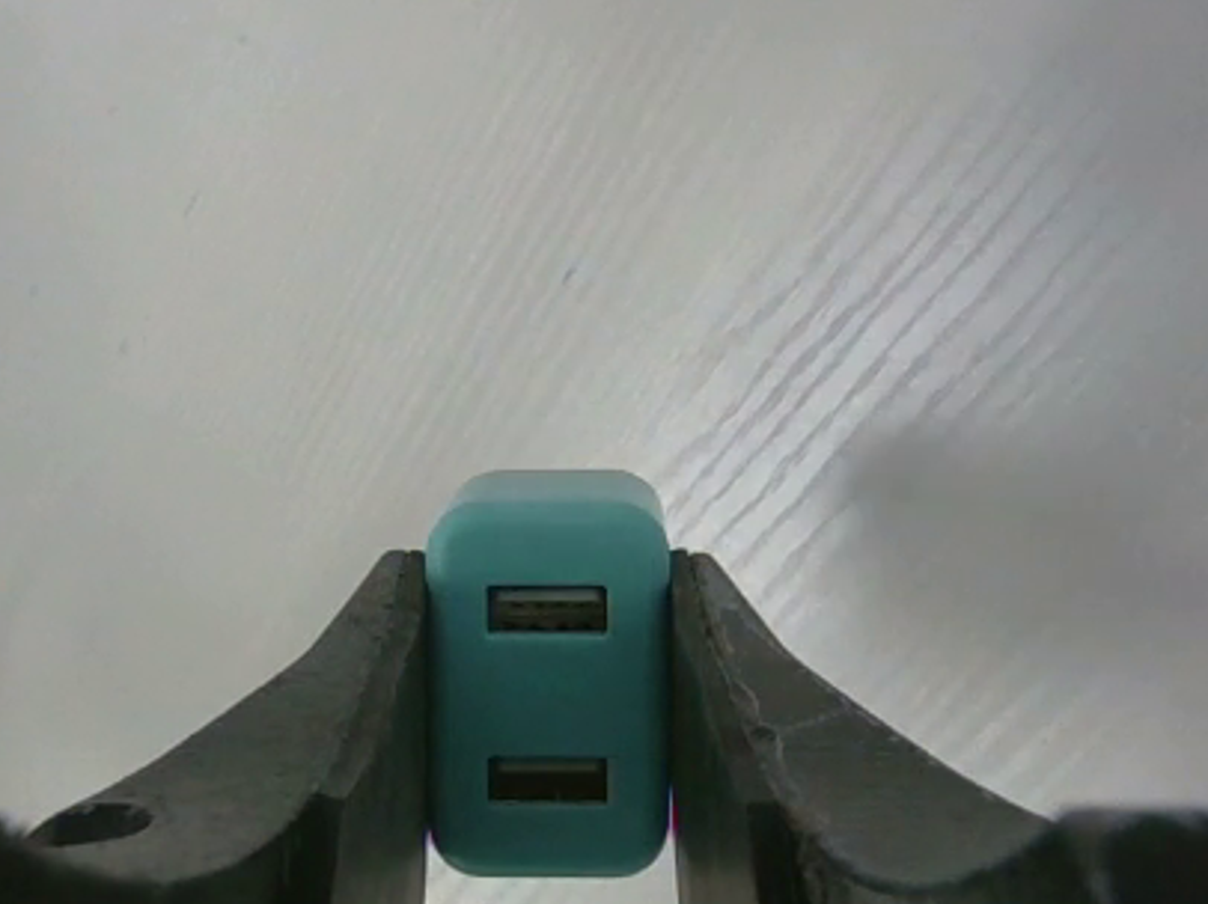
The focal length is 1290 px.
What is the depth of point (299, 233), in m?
0.279
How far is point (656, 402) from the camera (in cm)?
22.9
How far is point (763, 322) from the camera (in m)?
0.215
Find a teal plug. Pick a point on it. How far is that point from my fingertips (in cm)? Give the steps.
Where the fingertips would meet: at (551, 575), depth ~ 15.0 cm
Teal plug: at (548, 536), depth ~ 13.2 cm
Ahead = object depth - fingertip depth = 13.2 - 15.0 = -1.8 cm
Right of the fingertips ~ 0.0 cm
Down from the fingertips ~ -0.6 cm
Total distance = sqrt(ahead**2 + right**2 + down**2) = sqrt((-1.8)**2 + 0.0**2 + (-0.6)**2) = 1.9 cm
